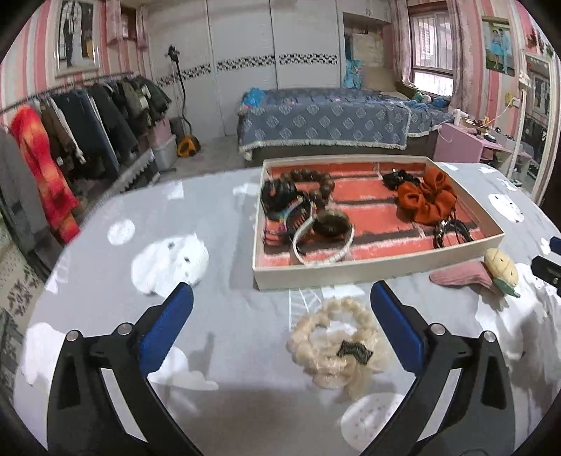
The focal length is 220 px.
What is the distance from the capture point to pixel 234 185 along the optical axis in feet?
1.22

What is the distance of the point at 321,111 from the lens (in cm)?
131.5

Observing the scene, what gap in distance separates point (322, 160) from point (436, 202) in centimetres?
20.8

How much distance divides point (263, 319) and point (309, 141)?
1436 millimetres

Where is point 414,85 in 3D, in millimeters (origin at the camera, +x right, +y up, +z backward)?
(2055, 2120, -2336)

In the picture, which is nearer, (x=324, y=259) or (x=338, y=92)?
(x=324, y=259)

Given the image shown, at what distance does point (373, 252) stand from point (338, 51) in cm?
363.6

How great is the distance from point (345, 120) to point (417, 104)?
1.34 metres

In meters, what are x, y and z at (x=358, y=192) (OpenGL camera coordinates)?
(0.124, 0.049, -0.327)

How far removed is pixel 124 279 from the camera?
0.22 m

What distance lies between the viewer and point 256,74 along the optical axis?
8.831ft

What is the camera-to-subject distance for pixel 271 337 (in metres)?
0.17

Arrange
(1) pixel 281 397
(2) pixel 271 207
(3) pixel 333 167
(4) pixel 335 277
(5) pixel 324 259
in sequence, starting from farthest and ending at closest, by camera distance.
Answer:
(3) pixel 333 167
(2) pixel 271 207
(5) pixel 324 259
(4) pixel 335 277
(1) pixel 281 397

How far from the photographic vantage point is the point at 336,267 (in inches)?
7.15

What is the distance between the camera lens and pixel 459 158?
4.176 ft

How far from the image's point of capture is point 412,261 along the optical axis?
0.18 metres

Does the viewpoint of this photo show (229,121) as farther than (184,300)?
Yes

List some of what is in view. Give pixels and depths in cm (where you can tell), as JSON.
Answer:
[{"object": "wooden bead bracelet", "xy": [315, 177]}, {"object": "white tray", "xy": [368, 274], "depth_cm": 19.1}, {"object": "clothes rack", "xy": [70, 140]}, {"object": "orange scrunchie", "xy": [427, 200], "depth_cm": 26.2}, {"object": "bed", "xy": [333, 119], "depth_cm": 135.7}, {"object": "white-strapped watch", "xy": [325, 224], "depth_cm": 23.4}]
